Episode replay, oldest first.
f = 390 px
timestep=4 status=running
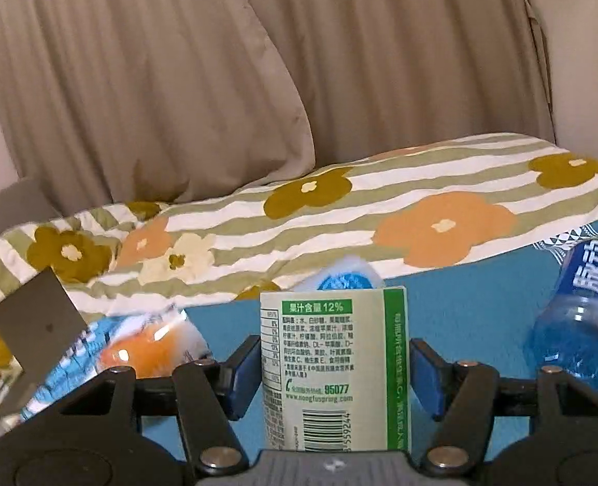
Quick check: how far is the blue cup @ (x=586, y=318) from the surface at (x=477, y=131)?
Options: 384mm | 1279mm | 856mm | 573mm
1279mm

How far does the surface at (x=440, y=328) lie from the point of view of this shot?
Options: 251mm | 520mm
251mm

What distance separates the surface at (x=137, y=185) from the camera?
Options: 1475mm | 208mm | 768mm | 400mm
1475mm

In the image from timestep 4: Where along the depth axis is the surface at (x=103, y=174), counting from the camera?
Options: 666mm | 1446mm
1446mm

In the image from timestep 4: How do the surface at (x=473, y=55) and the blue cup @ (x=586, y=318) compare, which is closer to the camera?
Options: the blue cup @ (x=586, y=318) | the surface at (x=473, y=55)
the blue cup @ (x=586, y=318)

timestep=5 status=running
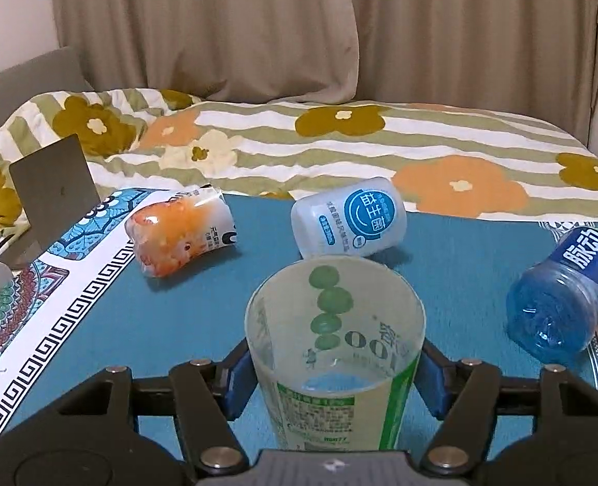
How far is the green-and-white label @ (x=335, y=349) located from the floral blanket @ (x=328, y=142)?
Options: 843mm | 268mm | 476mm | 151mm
843mm

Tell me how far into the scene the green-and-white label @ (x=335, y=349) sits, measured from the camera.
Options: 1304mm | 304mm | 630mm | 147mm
147mm

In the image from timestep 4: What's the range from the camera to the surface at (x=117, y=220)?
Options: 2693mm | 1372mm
1372mm

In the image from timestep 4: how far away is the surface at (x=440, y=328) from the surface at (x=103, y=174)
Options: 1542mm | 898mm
1542mm

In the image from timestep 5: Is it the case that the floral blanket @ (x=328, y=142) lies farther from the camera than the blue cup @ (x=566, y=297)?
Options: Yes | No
Yes

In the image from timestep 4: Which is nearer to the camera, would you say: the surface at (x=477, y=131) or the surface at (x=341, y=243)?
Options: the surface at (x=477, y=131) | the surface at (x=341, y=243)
the surface at (x=341, y=243)

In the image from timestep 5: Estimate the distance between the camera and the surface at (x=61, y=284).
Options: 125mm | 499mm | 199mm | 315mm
315mm

